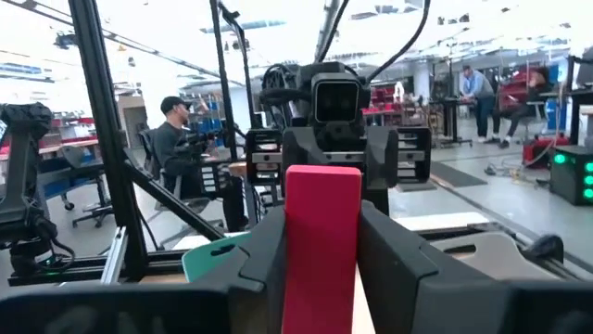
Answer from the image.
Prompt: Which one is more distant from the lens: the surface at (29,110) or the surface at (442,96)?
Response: The surface at (442,96)

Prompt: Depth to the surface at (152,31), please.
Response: 4.45 meters

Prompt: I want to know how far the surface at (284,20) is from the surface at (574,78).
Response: 3.79 meters

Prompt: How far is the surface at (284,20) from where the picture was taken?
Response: 4.73 meters

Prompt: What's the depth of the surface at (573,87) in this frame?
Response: 3.28 meters

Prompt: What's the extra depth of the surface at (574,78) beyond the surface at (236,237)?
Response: 2.73 meters

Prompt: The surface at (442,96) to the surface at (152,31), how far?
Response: 4.78 meters

